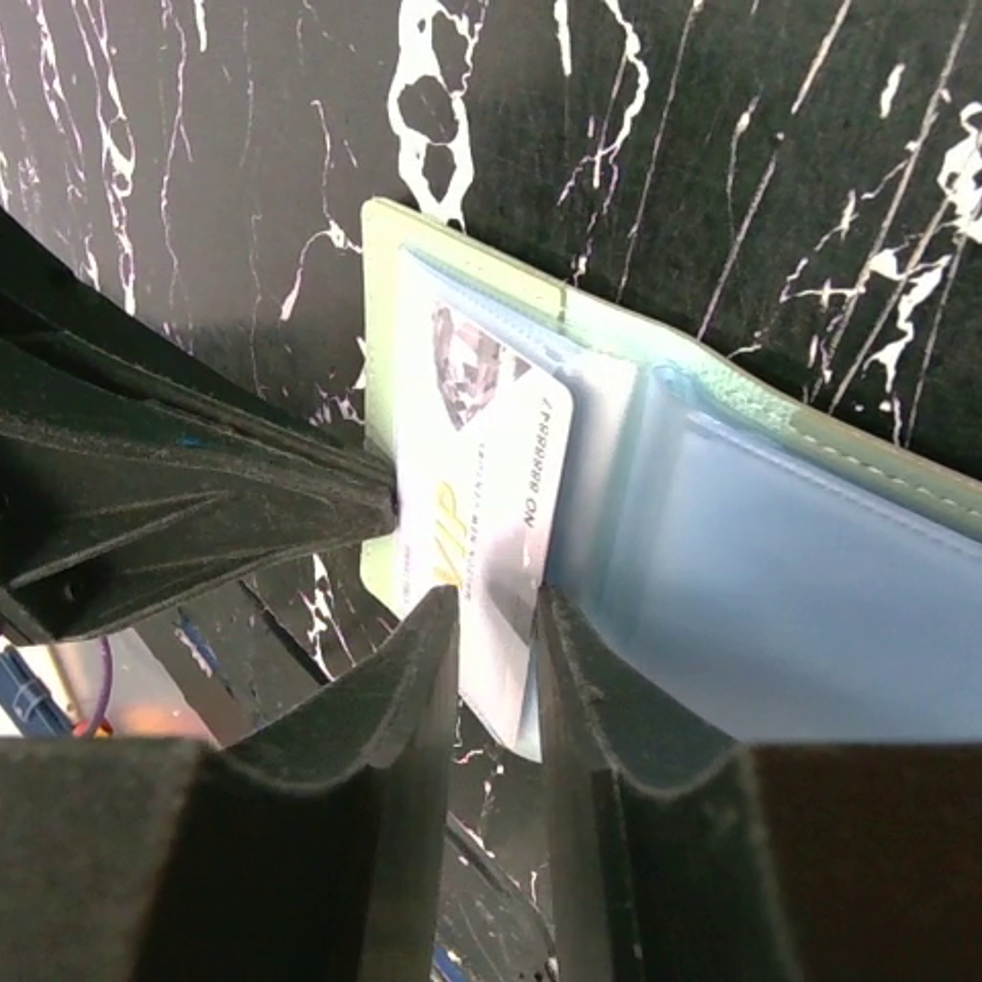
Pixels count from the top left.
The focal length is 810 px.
> Please find the distance between the pale VIP card and the gripper's fingertips. [millimetres]
35 mm
